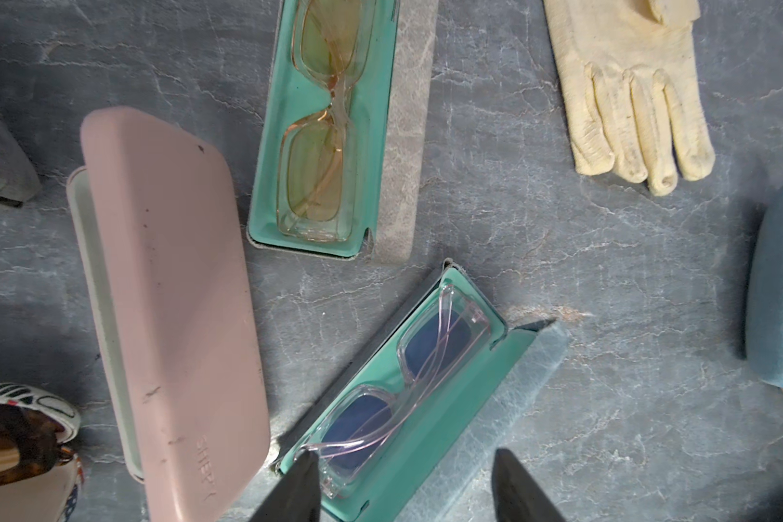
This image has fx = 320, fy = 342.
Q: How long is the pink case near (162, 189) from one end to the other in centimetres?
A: About 15.8 centimetres
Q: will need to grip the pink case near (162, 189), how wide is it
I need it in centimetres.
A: About 6.2 centimetres
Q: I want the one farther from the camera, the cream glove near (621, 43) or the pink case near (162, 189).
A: The cream glove
